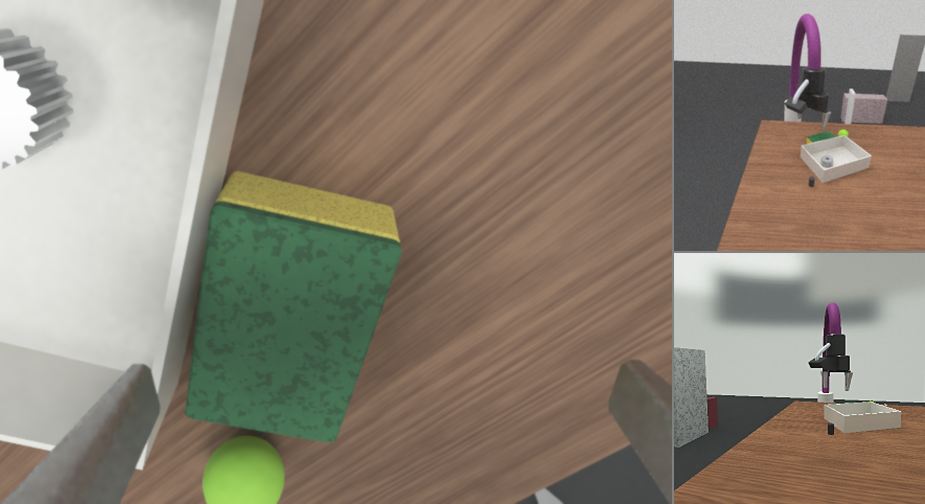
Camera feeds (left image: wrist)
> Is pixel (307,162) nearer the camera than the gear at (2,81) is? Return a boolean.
false
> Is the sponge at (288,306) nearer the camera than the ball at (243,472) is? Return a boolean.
true
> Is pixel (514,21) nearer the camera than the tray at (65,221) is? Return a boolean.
true
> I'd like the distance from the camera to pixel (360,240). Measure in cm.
~16.1 cm
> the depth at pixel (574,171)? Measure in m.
~0.185 m
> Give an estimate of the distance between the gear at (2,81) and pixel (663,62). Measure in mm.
~213 mm
